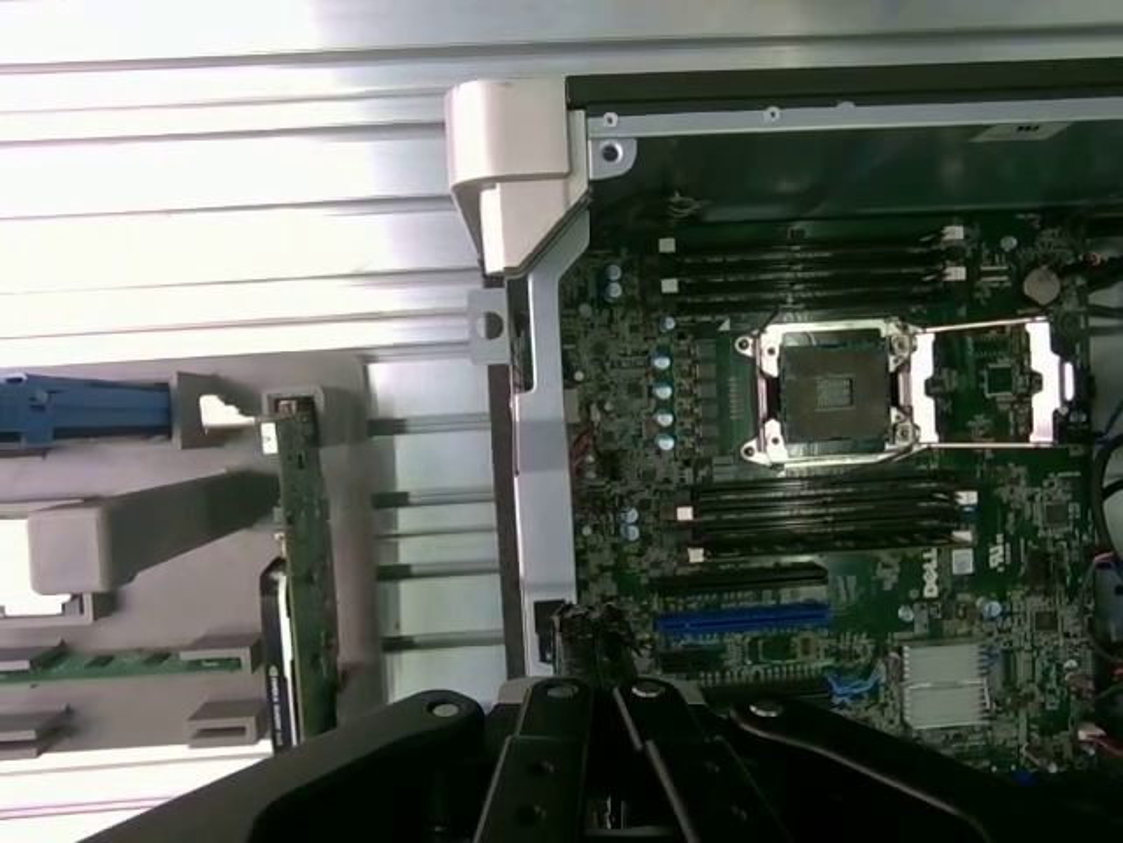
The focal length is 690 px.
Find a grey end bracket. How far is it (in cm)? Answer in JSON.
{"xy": [92, 545], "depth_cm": 22.9}
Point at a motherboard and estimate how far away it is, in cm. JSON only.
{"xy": [829, 429], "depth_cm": 36.2}
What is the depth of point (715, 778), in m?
0.081
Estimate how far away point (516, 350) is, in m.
0.225
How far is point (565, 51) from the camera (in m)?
0.368
